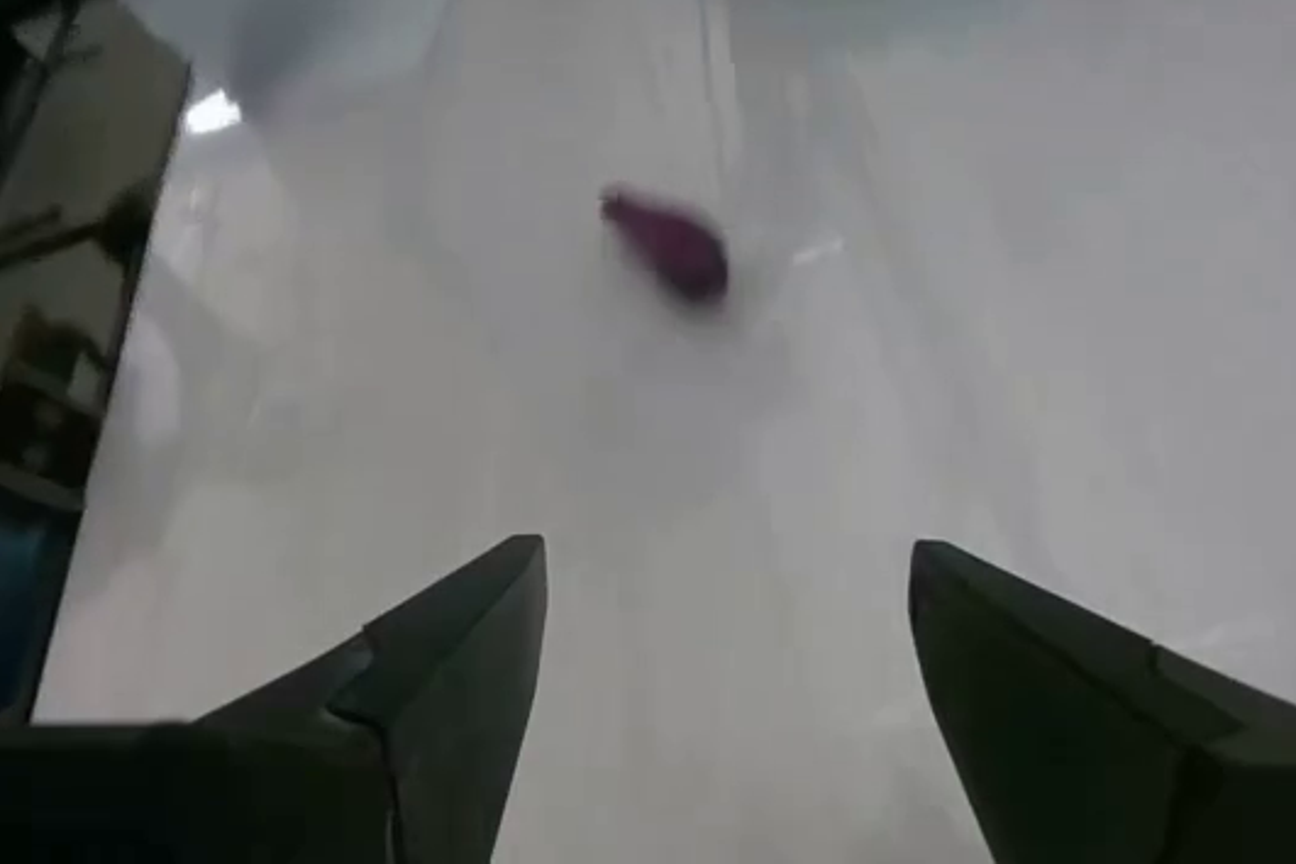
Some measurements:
The estimated width of the small purple eggplant is 2.3 centimetres.
